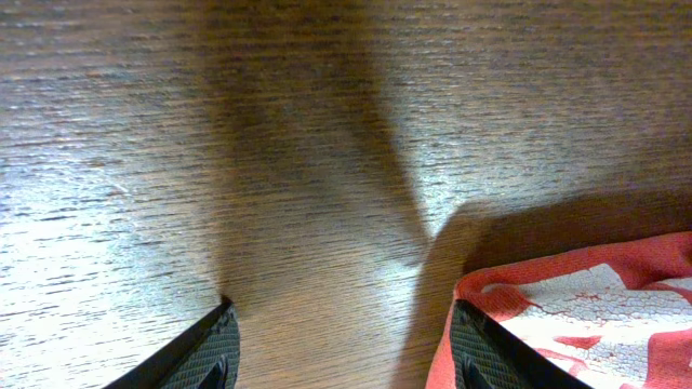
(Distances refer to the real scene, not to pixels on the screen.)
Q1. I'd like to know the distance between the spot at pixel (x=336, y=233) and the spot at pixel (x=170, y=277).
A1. 4.3 centimetres

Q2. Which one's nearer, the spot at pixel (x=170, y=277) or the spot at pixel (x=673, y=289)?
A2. The spot at pixel (x=170, y=277)

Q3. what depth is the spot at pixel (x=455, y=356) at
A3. 9.1 centimetres

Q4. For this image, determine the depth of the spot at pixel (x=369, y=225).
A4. 9.0 centimetres

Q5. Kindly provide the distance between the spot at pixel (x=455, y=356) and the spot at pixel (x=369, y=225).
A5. 4.1 centimetres

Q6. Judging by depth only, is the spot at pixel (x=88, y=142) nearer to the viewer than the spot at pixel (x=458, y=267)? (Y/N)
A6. Y

